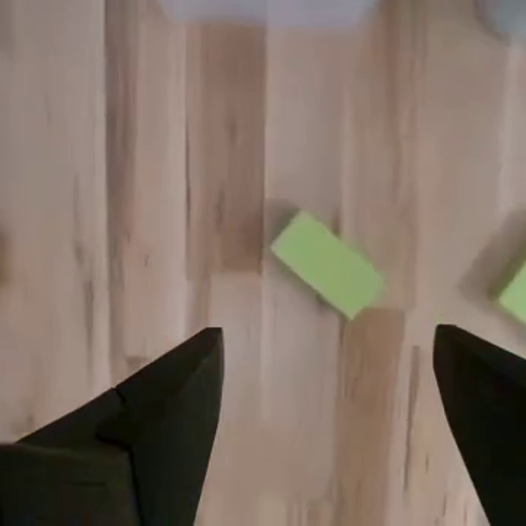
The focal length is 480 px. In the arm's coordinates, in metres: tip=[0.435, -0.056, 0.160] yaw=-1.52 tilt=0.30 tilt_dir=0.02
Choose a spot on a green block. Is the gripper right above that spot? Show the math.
Green block: pixel (325, 263)
Where the gripper would land: (306, 283)
Error right in the image ≈ 0.011 m
Error up in the image ≈ 0.011 m
Image right, in the arm's axes = (cos(yaw), sin(yaw)) = (cos(-1.52), sin(-1.52)) = (0.051, -0.999)
Image up, in the arm's axes = (-sin(yaw), cos(yaw)) = (0.999, 0.051)
Move = error right · image right + error up · image up = 0.011 · (0.051, -0.999) + 0.011 · (0.999, 0.051) = (0.012, -0.010) m
Target = tip + move = (0.435, -0.056) + (0.012, -0.010) = (0.447, -0.066) m
Length of the move = √(0.012² + (-0.010)²) = 0.016 m
Lined up (within 0.02 m)? 0.016 < 0.02, so yes
